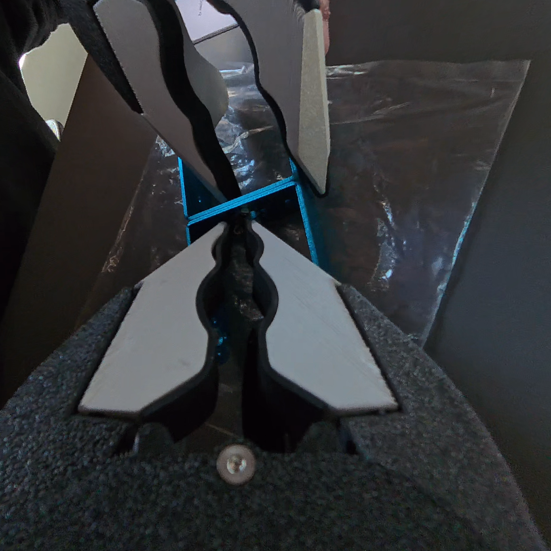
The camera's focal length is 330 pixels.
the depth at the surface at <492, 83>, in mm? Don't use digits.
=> one hundred thirty-two millimetres
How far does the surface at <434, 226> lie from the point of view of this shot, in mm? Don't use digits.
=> one hundred thirty-two millimetres
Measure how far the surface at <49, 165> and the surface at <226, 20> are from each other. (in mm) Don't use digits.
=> one hundred ninety-nine millimetres
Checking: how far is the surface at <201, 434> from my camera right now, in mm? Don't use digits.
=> one hundred fifty-four millimetres
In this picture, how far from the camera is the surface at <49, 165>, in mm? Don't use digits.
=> two hundred sixty-seven millimetres
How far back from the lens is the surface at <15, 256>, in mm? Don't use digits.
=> two hundred forty millimetres
